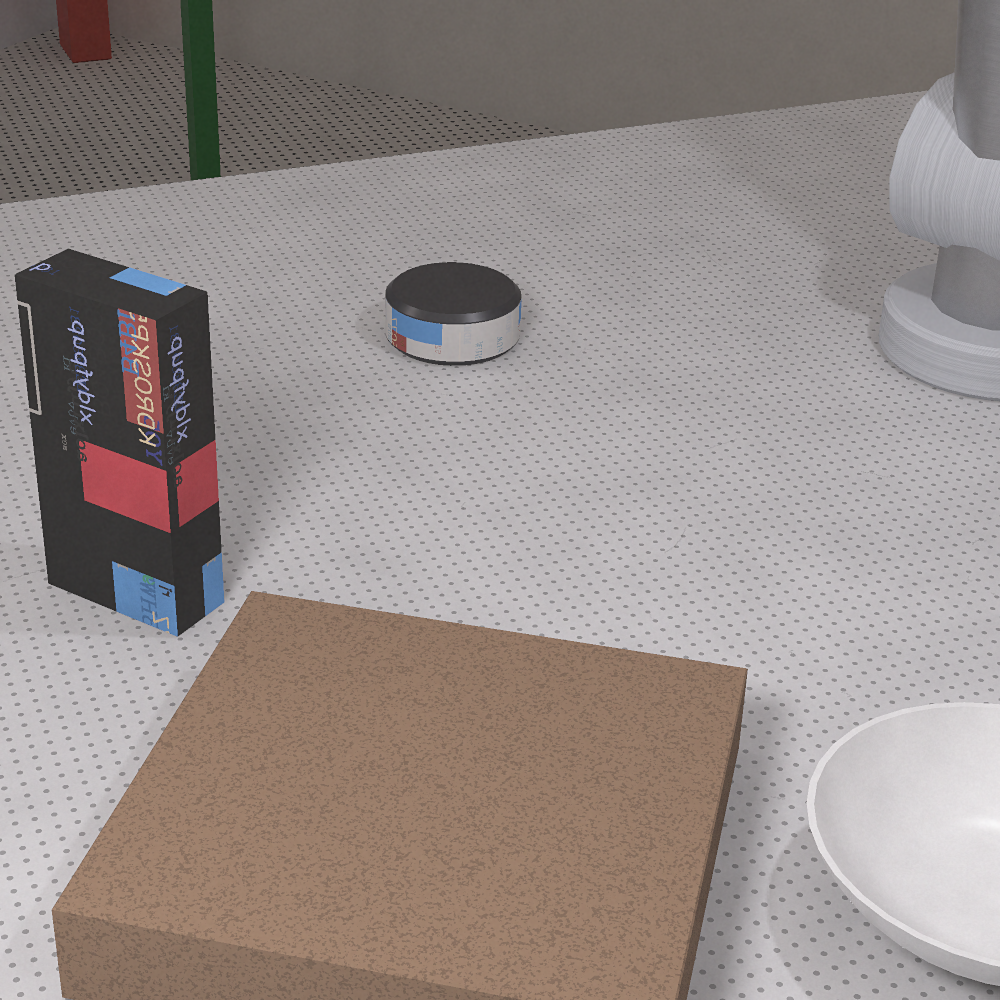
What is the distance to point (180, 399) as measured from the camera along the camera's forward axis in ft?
2.910

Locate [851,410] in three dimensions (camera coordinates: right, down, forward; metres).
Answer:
(0.210, -0.053, 1.162)

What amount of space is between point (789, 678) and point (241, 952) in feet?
1.088

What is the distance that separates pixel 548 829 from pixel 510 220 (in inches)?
28.24

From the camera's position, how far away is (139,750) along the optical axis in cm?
86.7

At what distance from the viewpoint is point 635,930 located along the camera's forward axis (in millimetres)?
712

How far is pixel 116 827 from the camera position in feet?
2.470

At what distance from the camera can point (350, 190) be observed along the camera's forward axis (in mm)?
1437

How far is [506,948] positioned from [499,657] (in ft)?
0.590

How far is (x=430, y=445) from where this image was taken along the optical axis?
1.111 m

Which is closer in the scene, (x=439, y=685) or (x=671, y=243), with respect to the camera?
(x=439, y=685)

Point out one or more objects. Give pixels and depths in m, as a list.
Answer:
- can [452, 313]: 1.181 m

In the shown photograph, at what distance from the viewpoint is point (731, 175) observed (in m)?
1.484

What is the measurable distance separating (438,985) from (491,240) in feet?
2.505

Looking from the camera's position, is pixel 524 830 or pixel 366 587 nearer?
pixel 524 830

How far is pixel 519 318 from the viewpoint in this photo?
3.981 ft

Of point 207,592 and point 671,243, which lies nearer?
point 207,592

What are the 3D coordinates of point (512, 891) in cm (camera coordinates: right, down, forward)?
(0.5, 14.6, 72.8)
